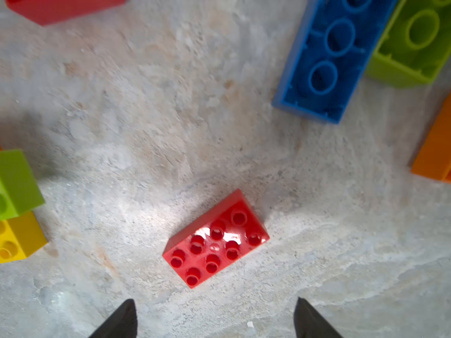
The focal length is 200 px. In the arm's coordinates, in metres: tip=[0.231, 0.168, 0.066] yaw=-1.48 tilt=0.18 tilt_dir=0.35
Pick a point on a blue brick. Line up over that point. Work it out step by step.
Blue brick: at (340, 30)
Where the gripper would land: (216, 259)
Offset right in the picture ≈ 0.057 m
Offset up in the picture ≈ 0.116 m
Picture right, in the arm's axes = (cos(yaw), sin(yaw)) = (cos(-1.48), sin(-1.48)) = (0.091, -0.996)
Picture up, in the arm's axes = (-sin(yaw), cos(yaw)) = (0.996, 0.091)
Move = offset right * picture right + offset up * picture up = 0.057 * (0.091, -0.996) + 0.116 * (0.996, 0.091) = (0.121, -0.046) m
Target = tip + move = (0.231, 0.168) + (0.121, -0.046) = (0.352, 0.122) m
Distance to move = sqrt(0.121^2 + (-0.046)^2) = 0.129 m
Lined up to begin with (within 0.02 m)? 0.129 >= 0.02, so no
